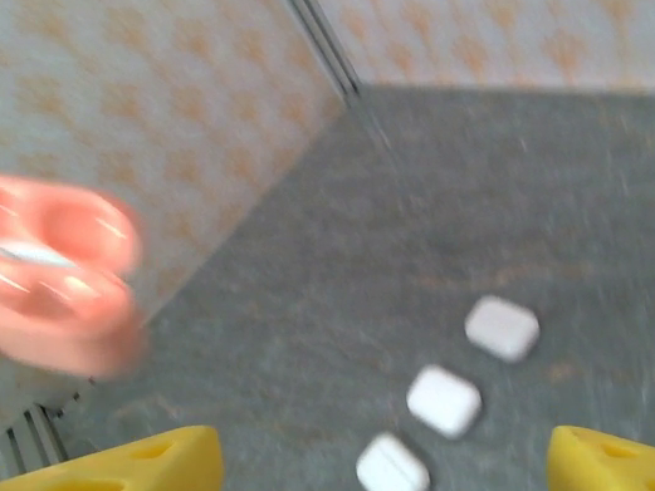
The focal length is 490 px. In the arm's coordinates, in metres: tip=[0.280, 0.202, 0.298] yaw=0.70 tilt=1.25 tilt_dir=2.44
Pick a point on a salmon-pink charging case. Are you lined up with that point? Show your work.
Salmon-pink charging case: at (57, 248)
Where the gripper would land if lowered straight down: below the image
Error right in the image ≈ -0.076 m
Error up in the image ≈ 0.051 m
Image right, in the arm's axes = (cos(yaw), sin(yaw)) = (cos(0.70), sin(0.70)) = (0.765, 0.644)
Image up, in the arm's axes = (-sin(yaw), cos(yaw)) = (-0.644, 0.765)
Move = error right × image right + error up × image up = -0.076 × (0.765, 0.644) + 0.051 × (-0.644, 0.765) = (-0.091, -0.010) m
Target = tip + move = (0.280, 0.202) + (-0.091, -0.010) = (0.189, 0.192) m
Distance to move = √((-0.091)² + (-0.010)²) = 0.092 m
Lined up (within 0.02 m)? 0.092 ≥ 0.02, so no
